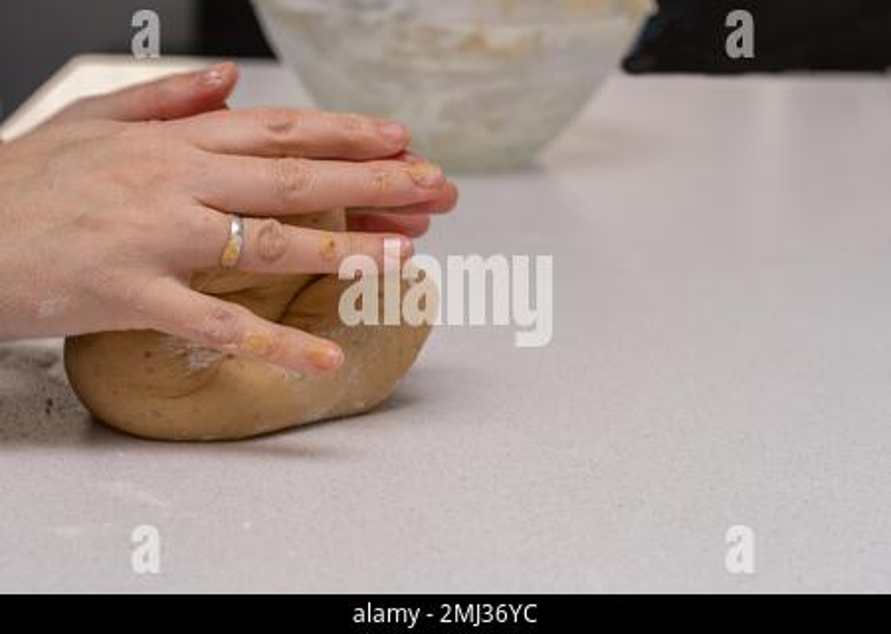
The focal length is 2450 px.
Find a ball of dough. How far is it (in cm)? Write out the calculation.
Position in the image: (236, 383)
Opposite edges: (78, 395), (426, 331)
Apparent size = sqrt((426 - 78)^2 + (395 - 331)^2) = 354 px
True size: about 12.0 cm
Depth = focal length * true size / apparent size = 2450 * 12.0 / 354 = 83.1 cm
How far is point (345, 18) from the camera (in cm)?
118.2
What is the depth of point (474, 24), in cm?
117.1
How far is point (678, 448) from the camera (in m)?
0.84
